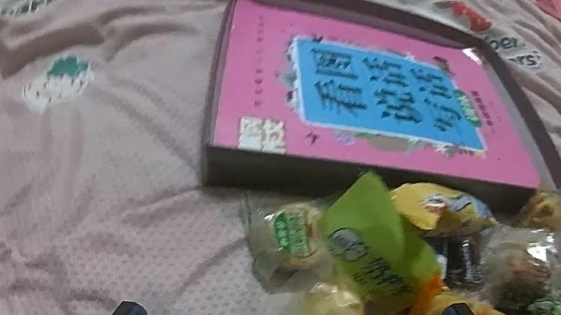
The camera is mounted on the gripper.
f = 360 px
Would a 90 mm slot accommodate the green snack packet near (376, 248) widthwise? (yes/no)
yes
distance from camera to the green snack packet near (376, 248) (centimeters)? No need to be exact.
approximately 15 cm
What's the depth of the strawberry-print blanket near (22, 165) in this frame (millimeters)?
approximately 173 mm
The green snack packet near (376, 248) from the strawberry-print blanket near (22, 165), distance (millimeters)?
approximately 213 mm
